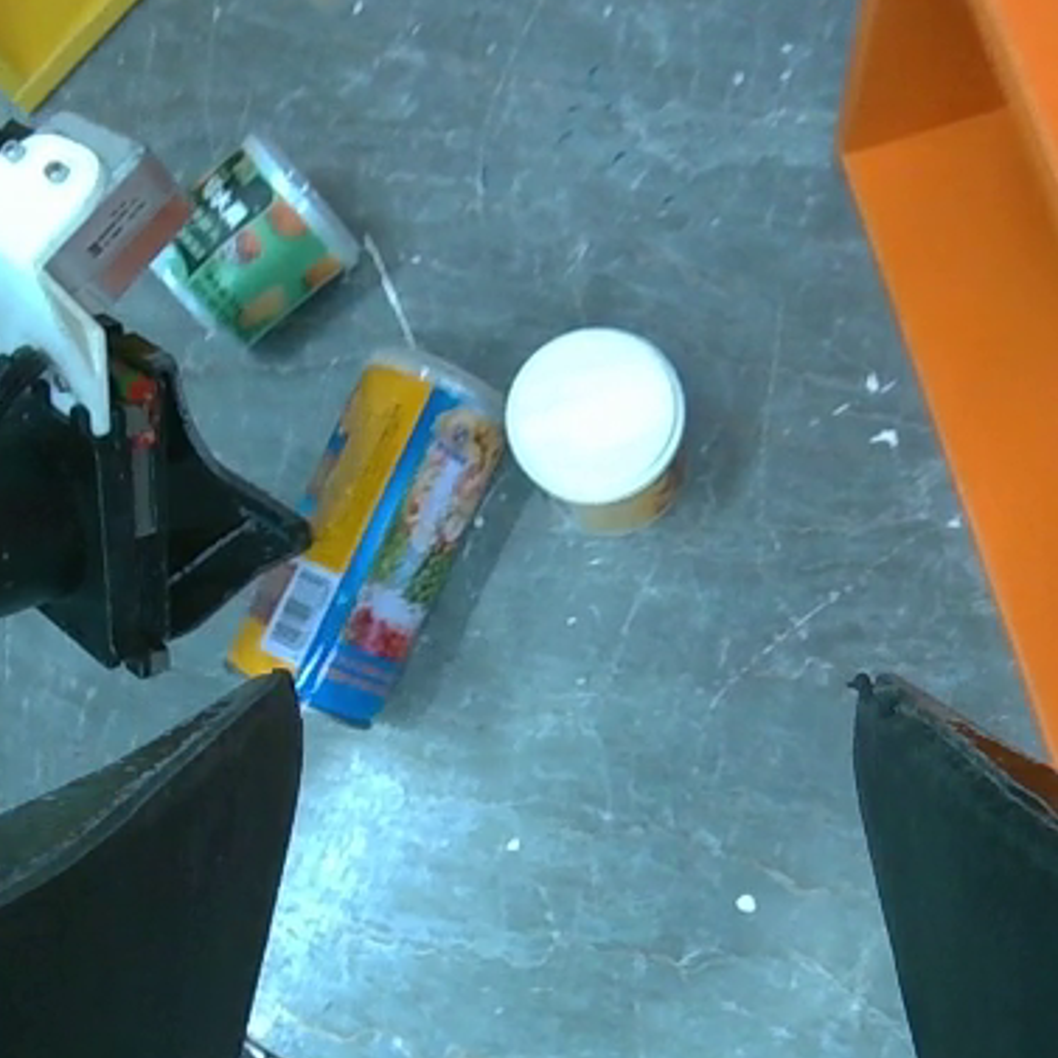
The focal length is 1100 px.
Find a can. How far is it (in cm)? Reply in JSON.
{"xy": [413, 450], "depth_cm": 42.1}
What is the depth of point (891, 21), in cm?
39.2
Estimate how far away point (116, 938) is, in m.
0.092
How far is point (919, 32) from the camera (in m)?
0.404
